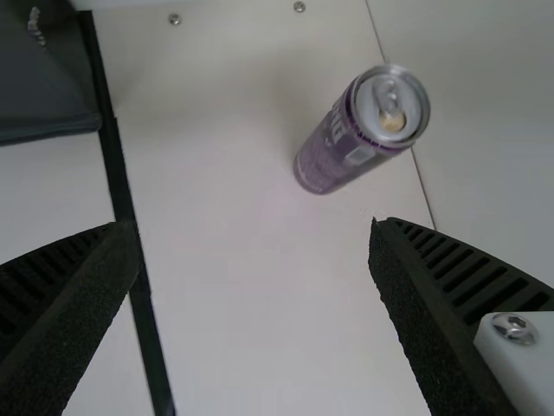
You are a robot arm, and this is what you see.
open gripper how much for the can in metres? Reply in plain English.
=> The width of the can is 0.051 m.
Distance of the can from the lens in metres? Reply in plain English.
=> Relative to the camera, the can sits at a depth of 0.253 m.
